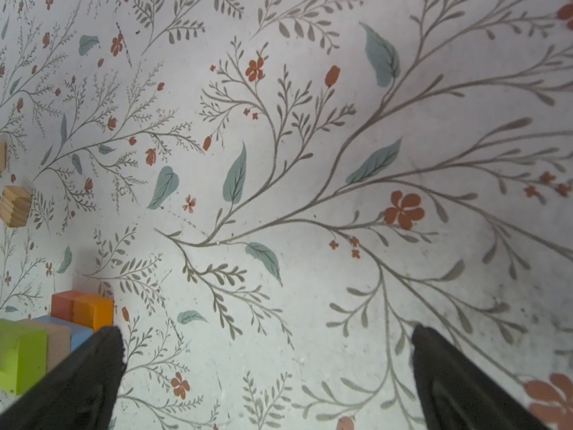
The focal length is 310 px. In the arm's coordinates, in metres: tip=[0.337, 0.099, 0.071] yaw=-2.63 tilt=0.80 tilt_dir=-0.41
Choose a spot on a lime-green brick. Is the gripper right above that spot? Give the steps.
Lime-green brick: at (8, 346)
Going straight down, the gripper lands at: (332, 301)
Offset right in the picture ≈ -0.173 m
Offset up in the picture ≈ -0.032 m
Picture right, in the arm's axes = (cos(yaw), sin(yaw)) = (cos(-2.63), sin(-2.63)) = (-0.872, -0.490)
Picture up, in the arm's axes = (-sin(yaw), cos(yaw)) = (0.490, -0.872)
Move = offset right × picture right + offset up × picture up = -0.173 × (-0.872, -0.490) + (-0.032) × (0.490, -0.872) = (0.135, 0.113) m
New position = tip + move = (0.337, 0.099) + (0.135, 0.113) = (0.472, 0.212) m
Length of the move = √(0.135² + 0.113²) = 0.176 m
Lined up (within 0.02 m)? 0.176 ≥ 0.02, so no
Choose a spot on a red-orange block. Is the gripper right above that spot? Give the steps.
Red-orange block: at (61, 300)
Going straight down, the gripper lands at: (332, 301)
Offset right in the picture ≈ -0.209 m
Offset up in the picture ≈ -0.021 m
Picture right, in the arm's axes = (cos(yaw), sin(yaw)) = (cos(-2.63), sin(-2.63)) = (-0.872, -0.490)
Picture up, in the arm's axes = (-sin(yaw), cos(yaw)) = (0.490, -0.872)
Move = offset right × picture right + offset up × picture up = -0.209 × (-0.872, -0.490) + (-0.021) × (0.490, -0.872) = (0.172, 0.121) m
New position = tip + move = (0.337, 0.099) + (0.172, 0.121) = (0.509, 0.220) m
Length of the move = √(0.172² + 0.121²) = 0.210 m
Lined up (within 0.02 m)? 0.210 ≥ 0.02, so no
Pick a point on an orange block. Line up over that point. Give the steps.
Orange block: at (94, 308)
Going straight down, the gripper lands at: (332, 301)
Offset right in the picture ≈ -0.167 m
Offset up in the picture ≈ -0.022 m
Picture right, in the arm's axes = (cos(yaw), sin(yaw)) = (cos(-2.63), sin(-2.63)) = (-0.872, -0.490)
Picture up, in the arm's axes = (-sin(yaw), cos(yaw)) = (0.490, -0.872)
Move = offset right × picture right + offset up × picture up = -0.167 × (-0.872, -0.490) + (-0.022) × (0.490, -0.872) = (0.135, 0.101) m
New position = tip + move = (0.337, 0.099) + (0.135, 0.101) = (0.472, 0.200) m
Length of the move = √(0.135² + 0.101²) = 0.169 m
Lined up already (within 0.02 m)? 0.169 ≥ 0.02, so no
